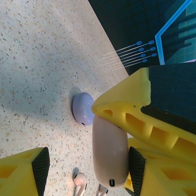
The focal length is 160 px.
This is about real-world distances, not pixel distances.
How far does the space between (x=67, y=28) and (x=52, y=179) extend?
0.741 feet

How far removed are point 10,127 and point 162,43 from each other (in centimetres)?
58.3

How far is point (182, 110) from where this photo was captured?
6.6 cm

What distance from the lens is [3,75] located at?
0.13 meters

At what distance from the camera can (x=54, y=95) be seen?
19.2 centimetres

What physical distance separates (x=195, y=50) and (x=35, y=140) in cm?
67.6

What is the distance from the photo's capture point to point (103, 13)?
1.476 feet

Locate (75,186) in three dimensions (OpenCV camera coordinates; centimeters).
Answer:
(-2.8, 10.9, 19.3)

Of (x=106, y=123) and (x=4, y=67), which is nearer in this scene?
(x=106, y=123)

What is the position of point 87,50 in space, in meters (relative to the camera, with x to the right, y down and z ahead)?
(-0.022, -0.099, 0.330)

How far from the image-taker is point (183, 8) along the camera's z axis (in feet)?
1.51

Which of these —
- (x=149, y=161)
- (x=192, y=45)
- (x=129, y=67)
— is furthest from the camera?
(x=129, y=67)

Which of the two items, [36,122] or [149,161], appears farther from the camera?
[36,122]

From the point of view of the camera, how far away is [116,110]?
8.3 centimetres

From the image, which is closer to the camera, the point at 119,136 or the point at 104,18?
the point at 119,136

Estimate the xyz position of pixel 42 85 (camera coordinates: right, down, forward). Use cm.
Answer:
(-6.3, -1.5, 17.5)

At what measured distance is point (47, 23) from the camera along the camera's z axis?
211mm

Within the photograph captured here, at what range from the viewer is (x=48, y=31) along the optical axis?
21.0cm

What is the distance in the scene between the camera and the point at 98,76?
13.92 inches

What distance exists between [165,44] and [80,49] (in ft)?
1.34

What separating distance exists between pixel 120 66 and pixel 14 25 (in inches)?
20.02

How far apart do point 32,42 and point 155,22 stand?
1.446 ft

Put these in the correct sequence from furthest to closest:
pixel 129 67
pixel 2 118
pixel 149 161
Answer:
1. pixel 129 67
2. pixel 2 118
3. pixel 149 161
